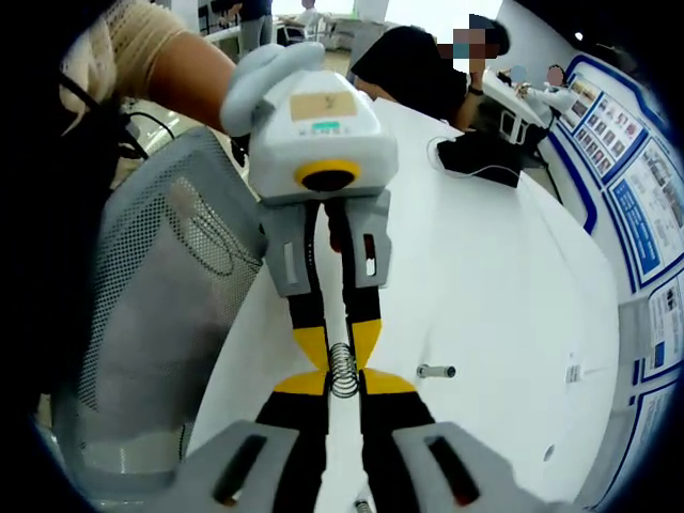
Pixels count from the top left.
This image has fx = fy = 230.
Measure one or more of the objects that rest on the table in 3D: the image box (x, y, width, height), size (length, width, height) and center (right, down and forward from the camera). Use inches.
- silver metal cylinder: [417, 364, 39, 14]; [0.6, 0.5, 2.3]; [3.7, 4.6, 7.7] in

